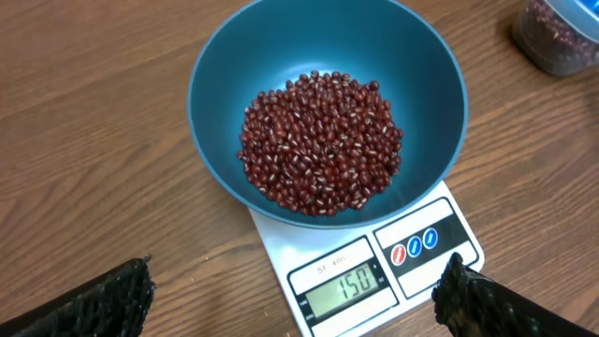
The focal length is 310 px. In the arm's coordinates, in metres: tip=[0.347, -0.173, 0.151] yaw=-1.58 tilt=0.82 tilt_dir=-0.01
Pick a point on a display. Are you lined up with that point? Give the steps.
Display: at (350, 285)
Going straight down, the gripper lands at: (299, 281)
Error right in the image ≈ 0.038 m
Error up in the image ≈ -0.003 m
Image right, in the arm's axes = (cos(yaw), sin(yaw)) = (cos(-1.58), sin(-1.58)) = (-0.009, -1.000)
Image up, in the arm's axes = (-sin(yaw), cos(yaw)) = (1.000, -0.009)
Move = error right * image right + error up * image up = 0.038 * (-0.009, -1.000) + (-0.003) * (1.000, -0.009) = (-0.003, -0.038) m
Goal = tip + move = (0.347, -0.173) + (-0.003, -0.038) = (0.344, -0.211) m
Length of the move = sqrt((-0.003)^2 + (-0.038)^2) = 0.038 m
Lined up (within 0.02 m)? 0.038 >= 0.02, so no
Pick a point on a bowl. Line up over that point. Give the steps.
Bowl: at (287, 37)
Going straight down, the gripper lands at: (299, 281)
Error right in the image ≈ -0.011 m
Error up in the image ≈ 0.178 m
Image right, in the arm's axes = (cos(yaw), sin(yaw)) = (cos(-1.58), sin(-1.58)) = (-0.009, -1.000)
Image up, in the arm's axes = (-sin(yaw), cos(yaw)) = (1.000, -0.009)
Move = error right * image right + error up * image up = -0.011 * (-0.009, -1.000) + 0.178 * (1.000, -0.009) = (0.178, 0.009) m
Goal = tip + move = (0.347, -0.173) + (0.178, 0.009) = (0.525, -0.164) m
Length of the move = sqrt(0.178^2 + 0.009^2) = 0.178 m
Lined up before moving (within 0.02 m)? 0.178 >= 0.02, so no
